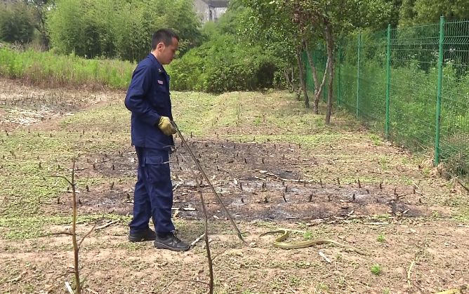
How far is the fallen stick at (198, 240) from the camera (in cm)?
420.7
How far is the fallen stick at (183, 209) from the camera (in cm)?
512.1
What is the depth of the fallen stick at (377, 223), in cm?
471.1
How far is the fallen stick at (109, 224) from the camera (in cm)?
460.5
